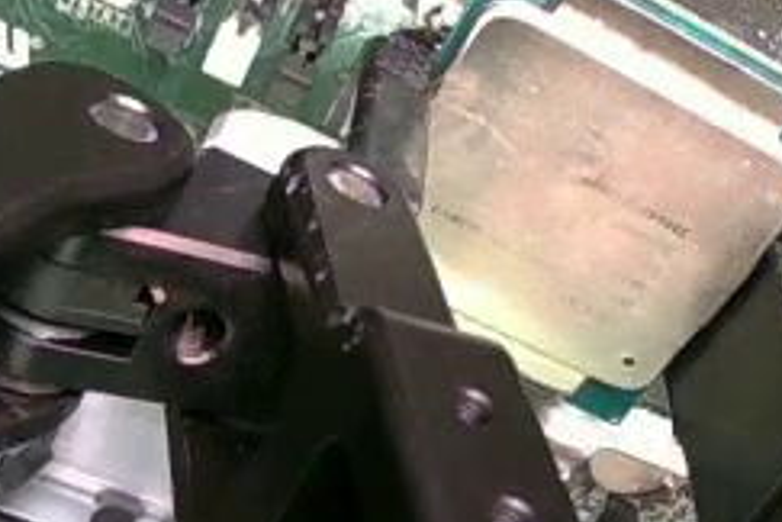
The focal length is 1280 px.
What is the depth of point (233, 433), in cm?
11.2
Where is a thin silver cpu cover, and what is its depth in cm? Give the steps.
Position in the image: (609, 182)
Opposite edges: (446, 74), (729, 292)
Size in pixels = sqrt((729 - 446)^2 + (292 - 74)^2) = 357 px
True size: about 4.3 cm
Distance from the camera = focal length * true size / size in pixels = 1280 * 4.3 / 357 = 15.4 cm
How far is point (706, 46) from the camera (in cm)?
14.3
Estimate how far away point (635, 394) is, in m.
0.164
